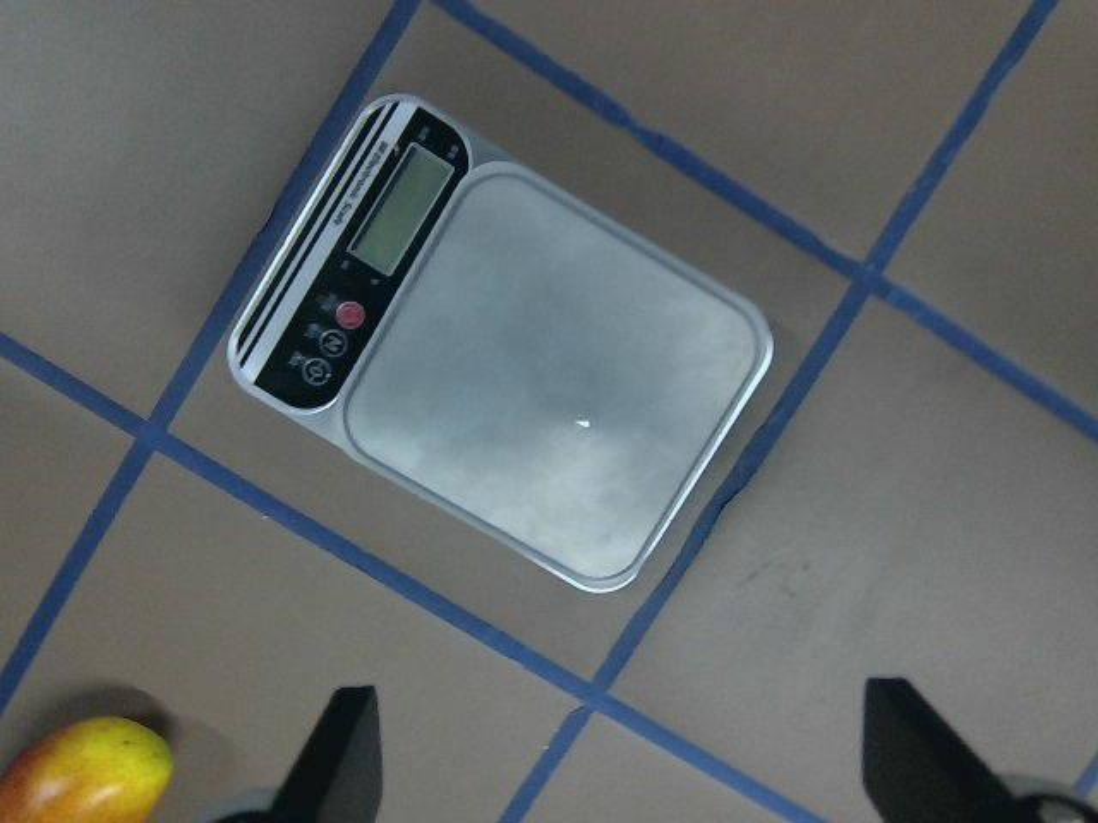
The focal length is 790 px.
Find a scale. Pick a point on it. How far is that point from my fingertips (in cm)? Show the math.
Where the fingertips would meet: pixel (615, 699), depth ≈ 16.0 cm
Scale: pixel (501, 350), depth ≈ 33.0 cm
Forward = object depth - fingertip depth = 33.0 - 16.0 = 17.0 cm
Right of the fingertips ≈ -3.5 cm
Down from the fingertips ≈ -8.3 cm
Total distance = √(forward² + right² + down²) = √(17.0² + (-3.5)² + (-8.3)²) = 19.2 cm
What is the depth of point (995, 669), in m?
0.380
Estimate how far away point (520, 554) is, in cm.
35.4
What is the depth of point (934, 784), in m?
0.118
